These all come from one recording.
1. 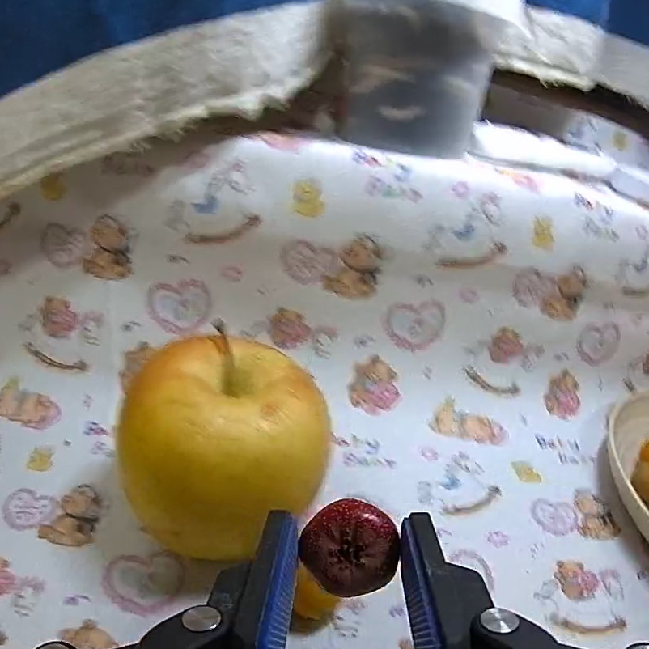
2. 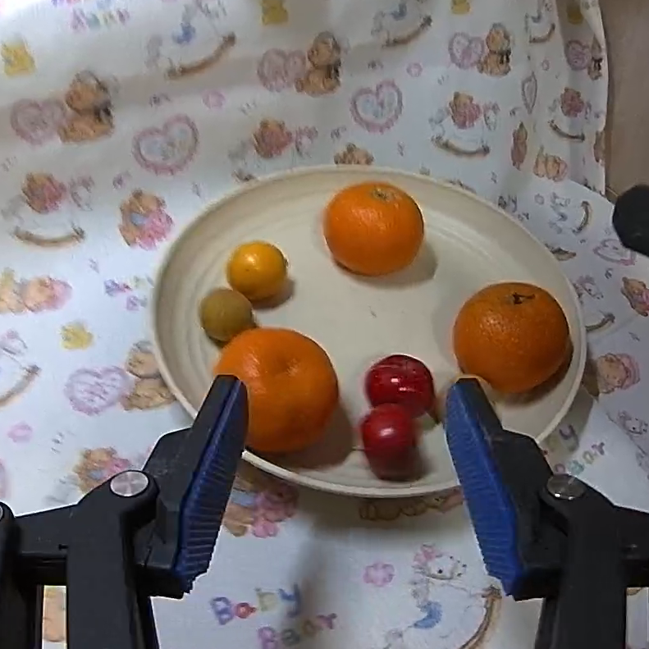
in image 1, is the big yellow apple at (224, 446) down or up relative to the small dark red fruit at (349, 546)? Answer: Up
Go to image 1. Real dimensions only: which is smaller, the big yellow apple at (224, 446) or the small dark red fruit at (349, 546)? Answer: The small dark red fruit
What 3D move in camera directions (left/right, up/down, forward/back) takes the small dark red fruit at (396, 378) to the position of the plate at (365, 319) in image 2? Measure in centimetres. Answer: 1.0 centimetres left / 1.7 centimetres up / 4.9 centimetres forward
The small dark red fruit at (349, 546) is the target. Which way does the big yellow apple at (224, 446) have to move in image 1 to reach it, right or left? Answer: Right
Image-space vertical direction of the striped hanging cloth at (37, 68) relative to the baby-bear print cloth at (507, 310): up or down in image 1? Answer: Up
